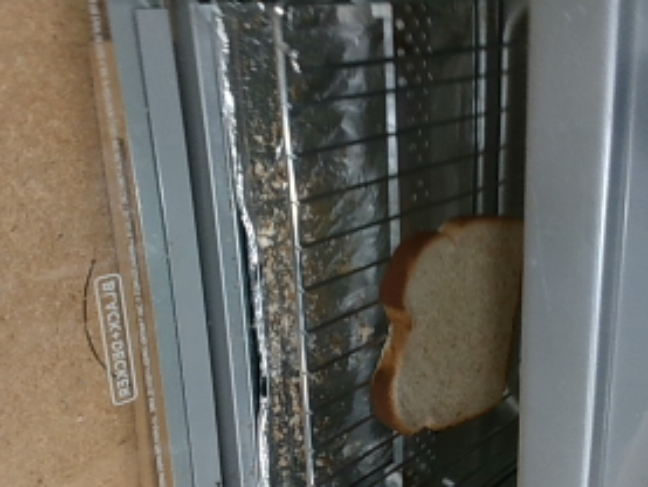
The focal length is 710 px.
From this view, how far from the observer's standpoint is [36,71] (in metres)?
0.33

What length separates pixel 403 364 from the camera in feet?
1.04

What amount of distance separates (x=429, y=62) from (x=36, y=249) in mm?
226

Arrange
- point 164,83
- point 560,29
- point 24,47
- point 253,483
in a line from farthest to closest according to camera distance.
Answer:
1. point 253,483
2. point 24,47
3. point 164,83
4. point 560,29

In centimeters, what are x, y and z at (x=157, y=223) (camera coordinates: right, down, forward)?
(-7.1, -0.9, 31.0)

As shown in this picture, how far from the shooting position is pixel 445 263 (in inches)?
12.66

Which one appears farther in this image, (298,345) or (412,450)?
(412,450)

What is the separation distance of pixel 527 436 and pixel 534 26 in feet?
0.43

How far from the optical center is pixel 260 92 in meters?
0.32

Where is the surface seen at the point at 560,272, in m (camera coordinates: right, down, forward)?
(0.072, 0.009, 0.216)

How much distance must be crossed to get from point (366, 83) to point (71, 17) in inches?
5.63

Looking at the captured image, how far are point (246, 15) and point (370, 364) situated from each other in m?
0.21

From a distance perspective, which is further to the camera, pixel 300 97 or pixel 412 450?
pixel 412 450

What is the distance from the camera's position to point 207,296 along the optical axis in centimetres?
32.7

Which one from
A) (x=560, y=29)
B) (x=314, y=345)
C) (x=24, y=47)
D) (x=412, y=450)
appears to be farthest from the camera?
(x=412, y=450)

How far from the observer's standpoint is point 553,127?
205mm

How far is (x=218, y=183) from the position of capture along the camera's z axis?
1.004ft

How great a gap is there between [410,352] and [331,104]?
13.0 centimetres

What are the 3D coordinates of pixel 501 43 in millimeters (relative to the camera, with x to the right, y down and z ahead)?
(109, -122, 435)

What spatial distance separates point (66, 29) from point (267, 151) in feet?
0.35

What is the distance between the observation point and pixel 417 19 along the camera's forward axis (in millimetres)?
382

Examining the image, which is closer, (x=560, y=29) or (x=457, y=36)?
(x=560, y=29)

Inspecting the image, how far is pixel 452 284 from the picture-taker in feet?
1.08
